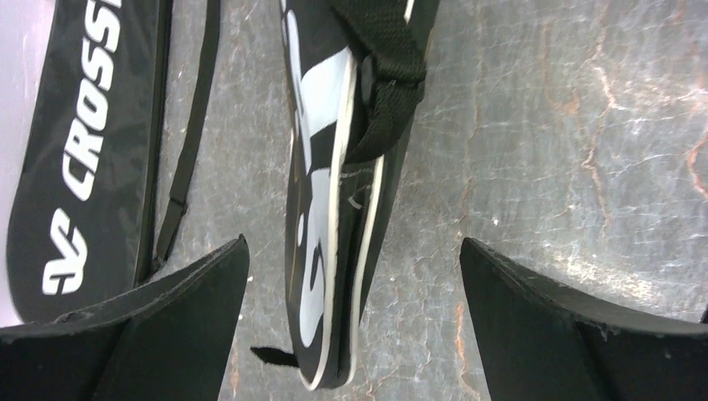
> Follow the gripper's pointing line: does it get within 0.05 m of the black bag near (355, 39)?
No.
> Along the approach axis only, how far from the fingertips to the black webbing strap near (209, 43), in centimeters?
28.2 cm.
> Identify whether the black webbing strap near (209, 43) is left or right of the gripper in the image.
Left.
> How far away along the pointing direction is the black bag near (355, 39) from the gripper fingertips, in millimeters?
29 mm.
